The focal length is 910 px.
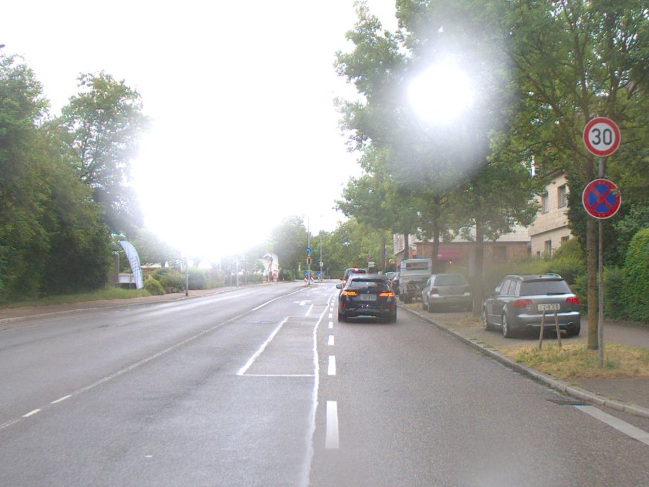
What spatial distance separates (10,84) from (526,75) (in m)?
32.4

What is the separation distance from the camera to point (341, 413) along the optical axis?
9914mm

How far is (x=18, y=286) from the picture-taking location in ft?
157

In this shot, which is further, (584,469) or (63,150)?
(63,150)

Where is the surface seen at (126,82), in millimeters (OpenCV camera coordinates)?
(-11594, -9026, 54342)

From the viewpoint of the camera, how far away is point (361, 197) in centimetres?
5241

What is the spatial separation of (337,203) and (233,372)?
40.4 metres

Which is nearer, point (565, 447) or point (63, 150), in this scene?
point (565, 447)

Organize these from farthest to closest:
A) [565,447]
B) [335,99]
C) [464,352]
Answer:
1. [335,99]
2. [464,352]
3. [565,447]

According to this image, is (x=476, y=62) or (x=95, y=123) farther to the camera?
(x=95, y=123)

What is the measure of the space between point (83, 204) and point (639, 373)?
39193mm

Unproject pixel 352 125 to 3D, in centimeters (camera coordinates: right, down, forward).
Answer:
(88, -346, 2811)

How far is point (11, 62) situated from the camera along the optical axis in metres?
42.4

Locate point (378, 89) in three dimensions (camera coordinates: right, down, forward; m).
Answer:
(1.63, -4.46, 27.73)

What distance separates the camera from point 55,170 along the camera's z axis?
45059 mm

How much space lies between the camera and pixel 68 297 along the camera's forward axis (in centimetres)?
5192

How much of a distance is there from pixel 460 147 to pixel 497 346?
9.93 metres

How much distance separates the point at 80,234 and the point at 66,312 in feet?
15.8

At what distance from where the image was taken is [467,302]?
34883 mm

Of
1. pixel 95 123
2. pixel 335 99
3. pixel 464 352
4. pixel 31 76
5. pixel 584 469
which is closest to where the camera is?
pixel 584 469

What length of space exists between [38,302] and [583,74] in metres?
38.2

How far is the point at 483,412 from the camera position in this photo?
10.3m

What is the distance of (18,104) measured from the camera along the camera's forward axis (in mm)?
41577
